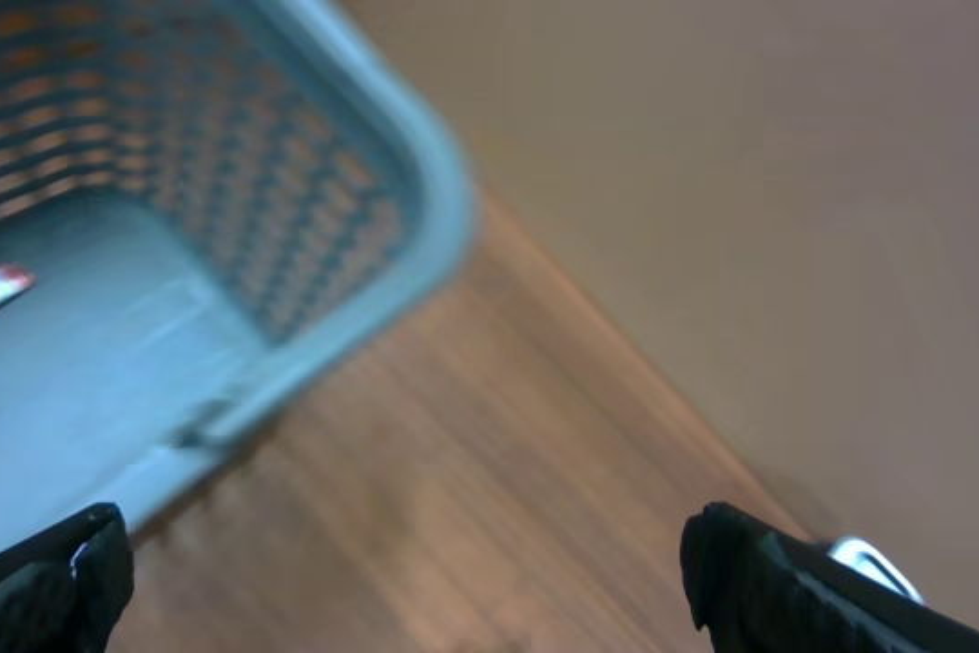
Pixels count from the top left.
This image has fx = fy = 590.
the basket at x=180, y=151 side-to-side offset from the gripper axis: left 16.0 cm
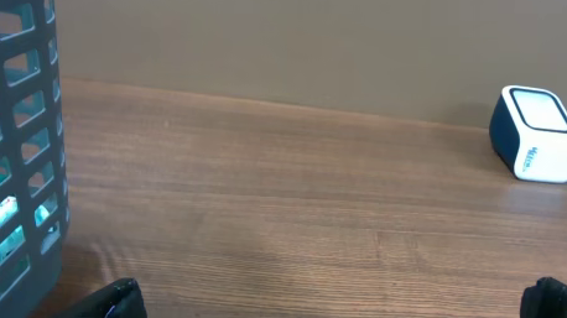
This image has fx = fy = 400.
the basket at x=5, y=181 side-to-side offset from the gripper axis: left 18.7 cm
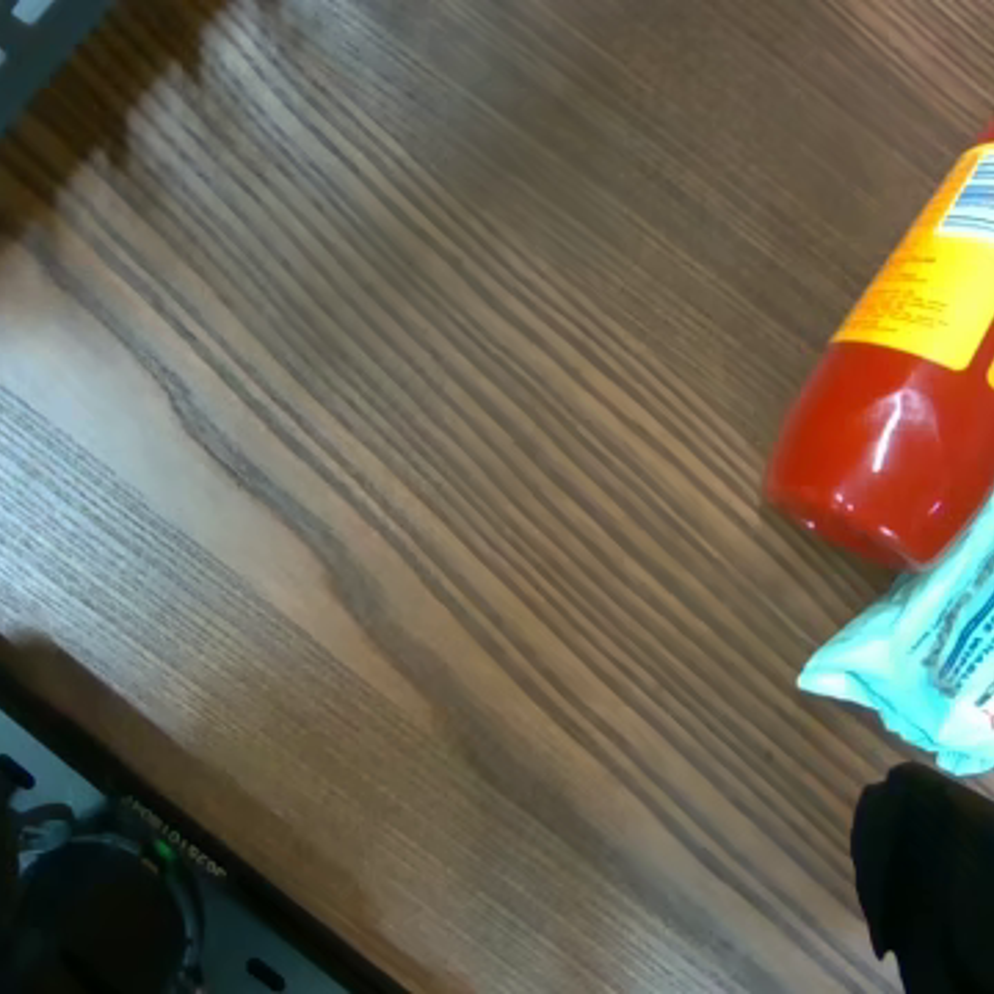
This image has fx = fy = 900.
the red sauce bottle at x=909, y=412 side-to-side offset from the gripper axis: right 12.8 cm
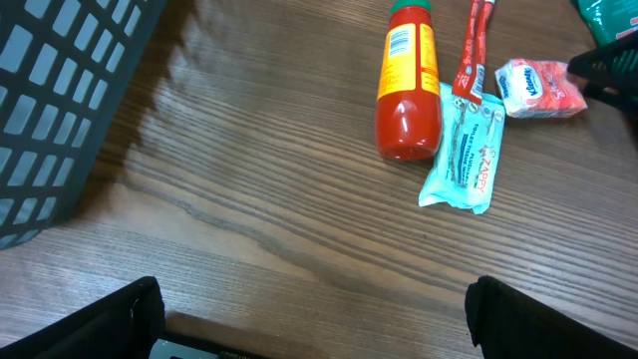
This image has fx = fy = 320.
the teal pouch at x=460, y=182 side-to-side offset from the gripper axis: right 13.5 cm
